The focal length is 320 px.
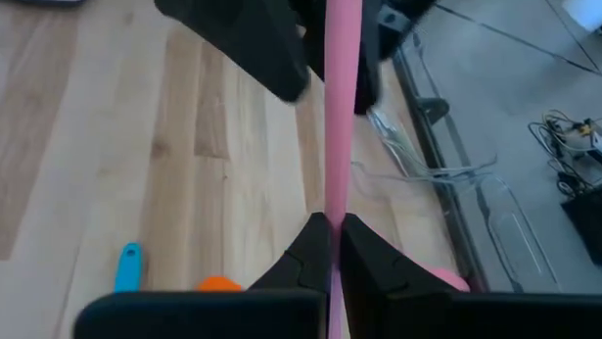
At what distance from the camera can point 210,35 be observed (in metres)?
0.122

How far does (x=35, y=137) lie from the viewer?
0.297 meters

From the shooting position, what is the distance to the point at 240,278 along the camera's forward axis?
0.309 m

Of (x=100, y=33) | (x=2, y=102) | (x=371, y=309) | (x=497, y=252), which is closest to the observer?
(x=371, y=309)

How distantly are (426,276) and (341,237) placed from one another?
30 millimetres

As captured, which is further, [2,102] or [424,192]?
[424,192]

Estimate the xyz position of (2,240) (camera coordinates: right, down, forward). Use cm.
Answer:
(-23.5, 5.6, 25.1)

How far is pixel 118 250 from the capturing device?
0.280 meters

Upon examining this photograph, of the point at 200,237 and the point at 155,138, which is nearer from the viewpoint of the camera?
the point at 200,237

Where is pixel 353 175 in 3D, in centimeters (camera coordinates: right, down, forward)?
(7.2, 0.9, 43.5)

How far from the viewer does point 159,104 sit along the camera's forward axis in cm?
36.7

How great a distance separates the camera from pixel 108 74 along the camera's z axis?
359mm

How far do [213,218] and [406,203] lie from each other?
0.884 feet

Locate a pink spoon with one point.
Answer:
[343,103]

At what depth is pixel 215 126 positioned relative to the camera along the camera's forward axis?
38.4 cm

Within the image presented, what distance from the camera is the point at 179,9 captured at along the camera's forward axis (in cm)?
12.8

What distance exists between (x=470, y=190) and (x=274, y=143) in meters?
0.319

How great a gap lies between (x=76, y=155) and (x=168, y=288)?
15.5 cm
